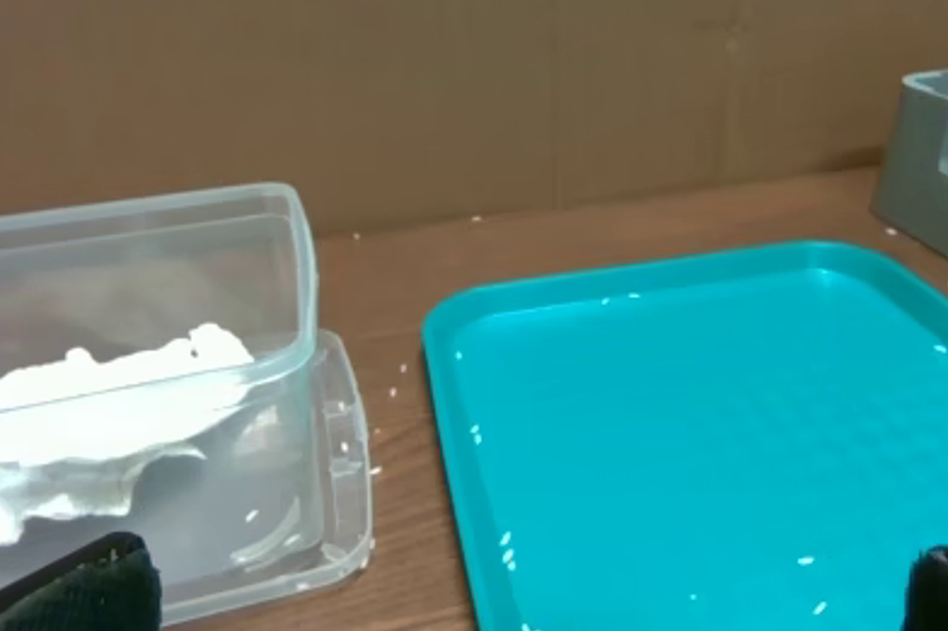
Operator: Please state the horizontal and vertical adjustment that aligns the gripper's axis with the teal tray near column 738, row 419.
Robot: 0.102 m right; 0.154 m down
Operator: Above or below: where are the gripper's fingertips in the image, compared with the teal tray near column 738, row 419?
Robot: below
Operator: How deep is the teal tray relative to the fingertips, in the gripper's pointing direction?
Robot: ~0.255 m
